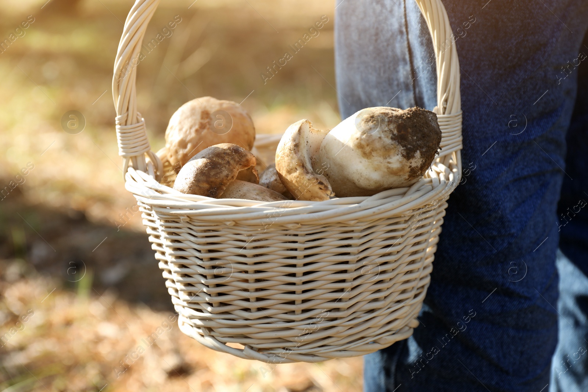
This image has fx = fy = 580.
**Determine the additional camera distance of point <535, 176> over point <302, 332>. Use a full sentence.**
The depth gap between point <302, 332> and the farther point <535, 176> is 0.115 meters.

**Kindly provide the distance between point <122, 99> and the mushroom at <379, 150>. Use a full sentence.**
The real-world distance between point <122, 99> and the mushroom at <379, 150> is approximately 0.232 meters.

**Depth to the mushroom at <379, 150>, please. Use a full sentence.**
Measured from the camera, the mushroom at <379, 150> is 0.454 meters away.

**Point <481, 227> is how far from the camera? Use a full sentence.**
The camera sees point <481, 227> at a depth of 0.576 meters.

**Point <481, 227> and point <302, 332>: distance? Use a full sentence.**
As the crow flies, point <481, 227> to point <302, 332> is 0.226 meters.

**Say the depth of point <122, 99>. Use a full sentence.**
Point <122, 99> lies at roughly 0.513 meters from the camera.

